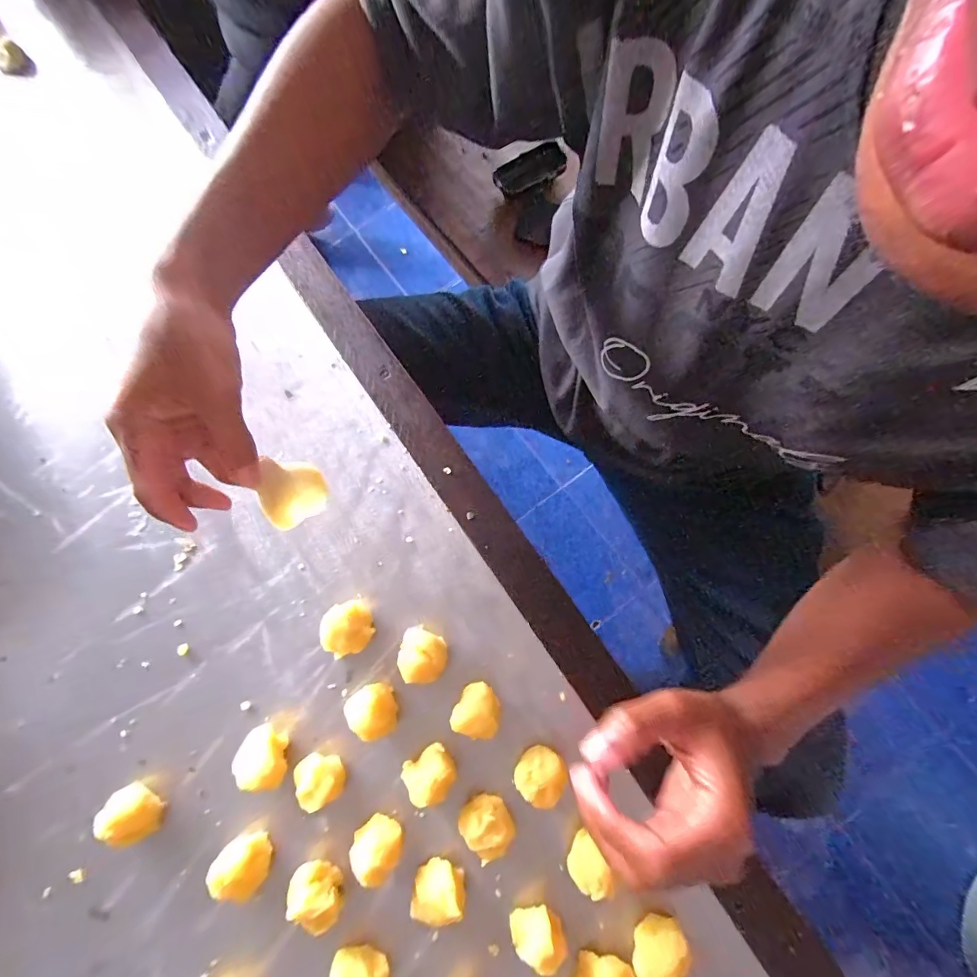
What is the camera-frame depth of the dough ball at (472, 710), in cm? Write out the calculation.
Opposite edges: (476, 681), (476, 739)
Real span across the view ~ 4.0 cm
Apparent span = 739 - 681 = 58 px
Focal length ~ 440 px
Depth = focal length * real span / apparent span = 440 * 4.0 / 58 = 30.3 cm
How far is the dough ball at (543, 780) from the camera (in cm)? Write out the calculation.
Opposite edges: (540, 744), (540, 809)
Real span across the view ~ 4.3 cm
Apparent span = 809 - 744 = 65 px
Depth = focal length * real span / apparent span = 440 * 4.3 / 65 = 29.1 cm
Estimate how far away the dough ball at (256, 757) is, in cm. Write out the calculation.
Opposite edges: (265, 722), (265, 790)
Real span across the view ~ 4.7 cm
Apparent span = 790 - 722 = 68 px
Depth = focal length * real span / apparent span = 440 * 4.7 / 68 = 30.4 cm
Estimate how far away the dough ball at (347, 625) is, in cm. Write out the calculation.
Opposite edges: (347, 600), (347, 656)
Real span across the view ~ 4.0 cm
Apparent span = 656 - 600 = 56 px
Depth = focal length * real span / apparent span = 440 * 4.0 / 56 = 31.4 cm
